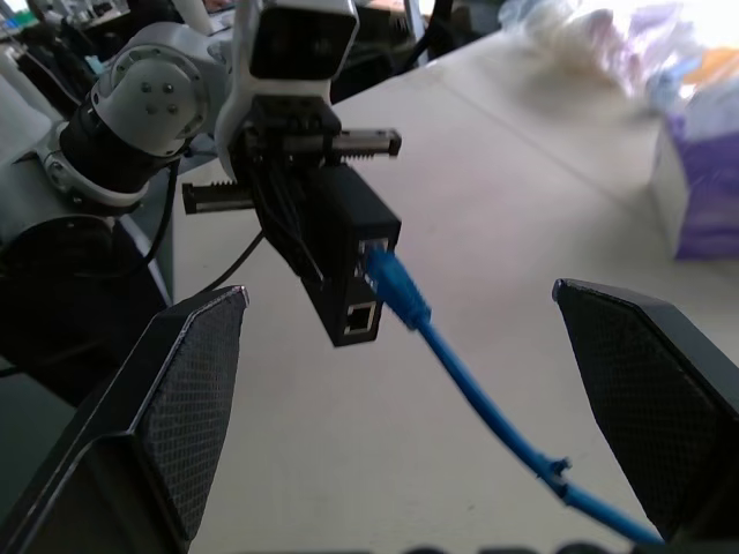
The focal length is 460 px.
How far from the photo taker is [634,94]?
472mm

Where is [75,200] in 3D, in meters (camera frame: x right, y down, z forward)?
(-0.172, -0.046, 0.270)

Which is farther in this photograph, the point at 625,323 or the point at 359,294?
the point at 359,294

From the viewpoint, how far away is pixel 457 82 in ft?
2.124

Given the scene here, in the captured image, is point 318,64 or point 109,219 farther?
point 109,219

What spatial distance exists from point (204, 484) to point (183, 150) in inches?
9.65

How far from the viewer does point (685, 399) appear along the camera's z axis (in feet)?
0.211

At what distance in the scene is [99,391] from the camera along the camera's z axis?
0.063 metres

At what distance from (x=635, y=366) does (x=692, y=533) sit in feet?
0.080

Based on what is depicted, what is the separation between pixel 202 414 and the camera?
0.075m

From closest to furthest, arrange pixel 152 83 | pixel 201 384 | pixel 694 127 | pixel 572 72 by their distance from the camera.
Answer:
pixel 201 384, pixel 152 83, pixel 694 127, pixel 572 72

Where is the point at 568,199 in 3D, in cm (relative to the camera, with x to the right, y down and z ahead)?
(18.6, -7.0, 41.0)

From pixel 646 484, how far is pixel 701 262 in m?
0.321

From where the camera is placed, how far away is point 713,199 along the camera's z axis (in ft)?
0.973

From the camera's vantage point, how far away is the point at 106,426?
0.188 feet

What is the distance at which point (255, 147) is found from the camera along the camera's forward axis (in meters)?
0.189

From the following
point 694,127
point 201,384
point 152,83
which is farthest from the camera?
point 694,127

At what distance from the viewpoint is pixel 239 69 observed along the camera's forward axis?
0.189 metres

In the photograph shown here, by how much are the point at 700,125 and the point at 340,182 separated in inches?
10.82

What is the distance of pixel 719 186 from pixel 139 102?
0.355m

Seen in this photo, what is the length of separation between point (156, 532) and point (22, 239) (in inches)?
10.87

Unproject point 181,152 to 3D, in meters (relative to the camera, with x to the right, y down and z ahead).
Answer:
(-0.111, -0.076, 0.278)

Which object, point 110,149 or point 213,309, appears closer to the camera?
point 213,309
